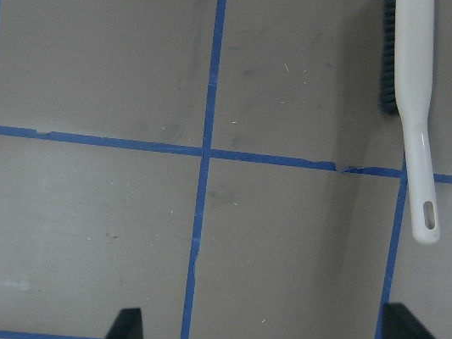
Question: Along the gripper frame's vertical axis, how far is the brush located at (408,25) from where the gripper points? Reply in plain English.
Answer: The up/down offset of the brush located at (408,25) from the tool axis, in the gripper frame, is 18cm up.

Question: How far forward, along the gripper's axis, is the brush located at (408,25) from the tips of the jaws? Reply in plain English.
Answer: Along where the gripper points, the separation between its tips and the brush located at (408,25) is 26cm.

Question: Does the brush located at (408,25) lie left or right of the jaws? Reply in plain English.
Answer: To line up with the brush located at (408,25), the gripper must shift right.

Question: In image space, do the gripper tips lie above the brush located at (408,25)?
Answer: No.

